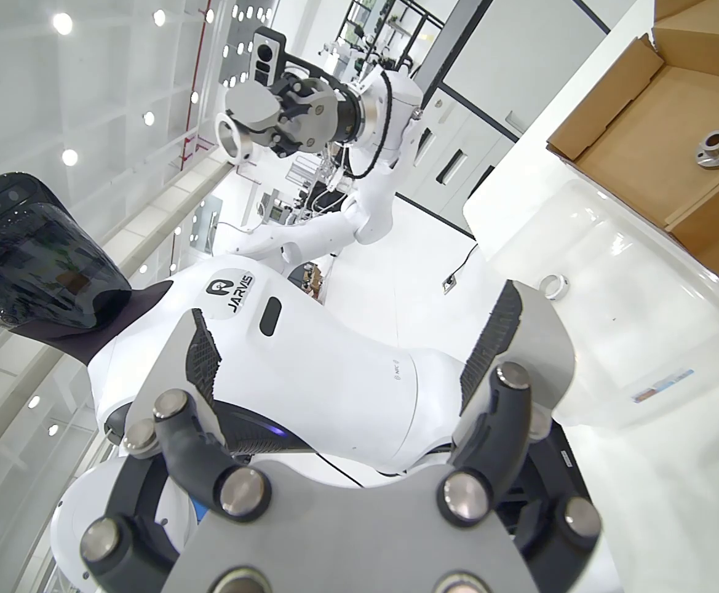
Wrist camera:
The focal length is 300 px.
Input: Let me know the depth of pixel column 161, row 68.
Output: 365.1 centimetres
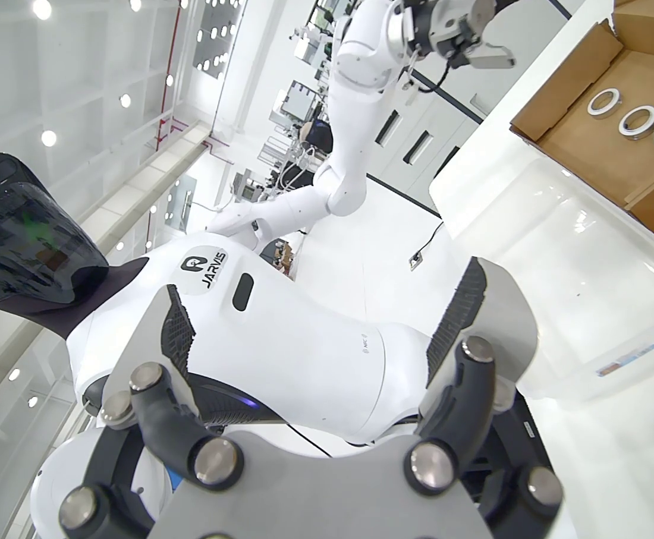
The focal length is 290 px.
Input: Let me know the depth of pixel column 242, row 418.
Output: 38.8 centimetres
